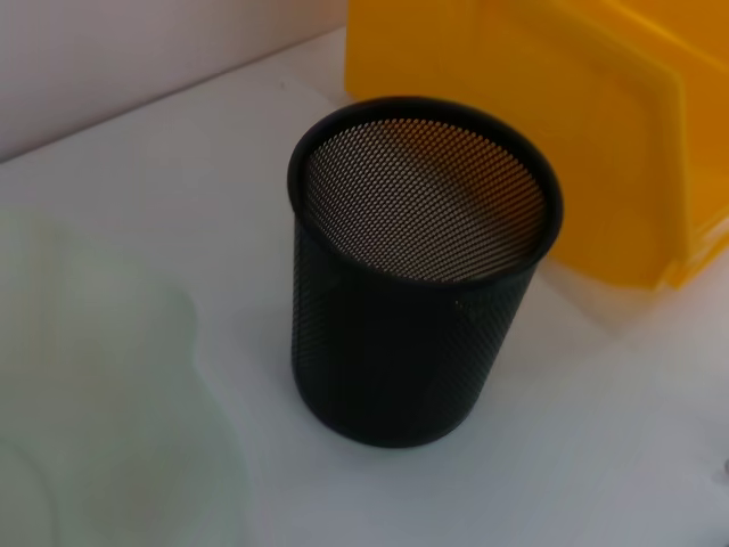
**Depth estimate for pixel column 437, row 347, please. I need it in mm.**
214 mm

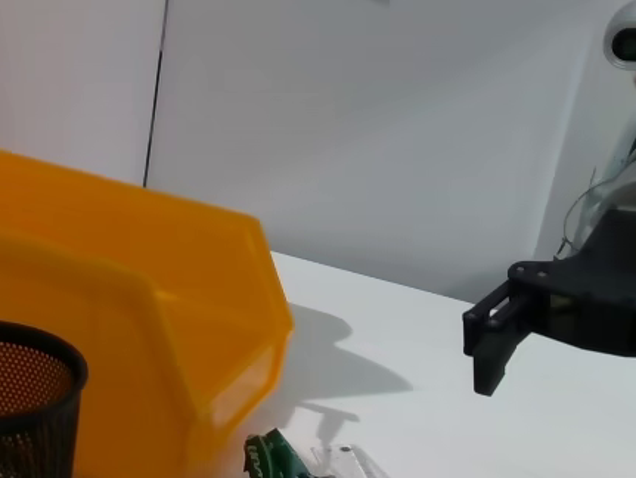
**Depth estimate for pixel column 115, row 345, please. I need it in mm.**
414 mm

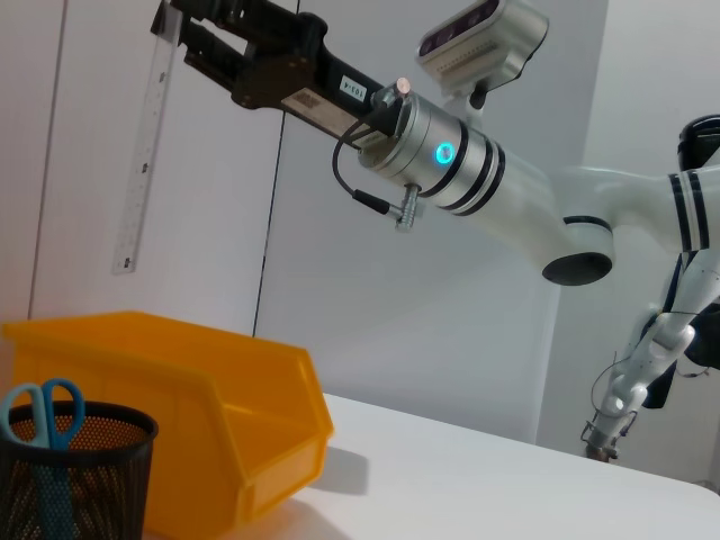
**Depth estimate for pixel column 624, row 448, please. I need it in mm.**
2361 mm

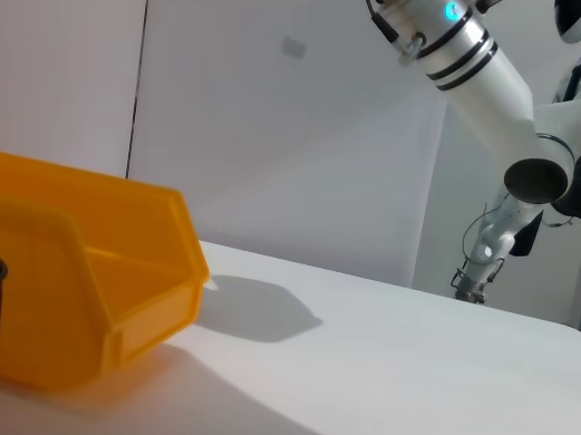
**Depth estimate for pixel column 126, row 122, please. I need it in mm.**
883 mm

